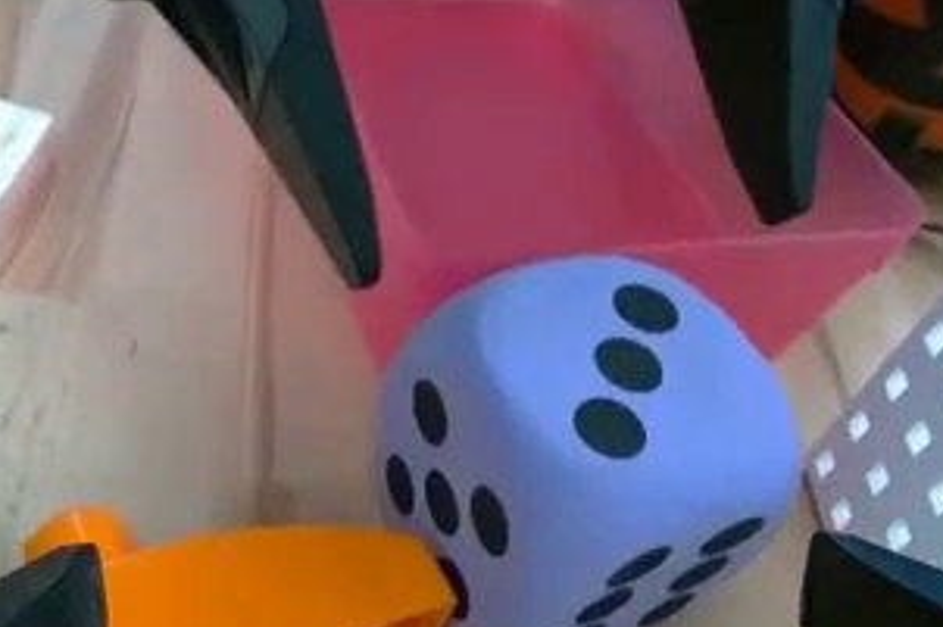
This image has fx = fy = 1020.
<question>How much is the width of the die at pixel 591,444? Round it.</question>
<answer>approximately 9 cm</answer>
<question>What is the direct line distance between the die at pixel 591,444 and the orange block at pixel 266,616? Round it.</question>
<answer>approximately 8 cm</answer>
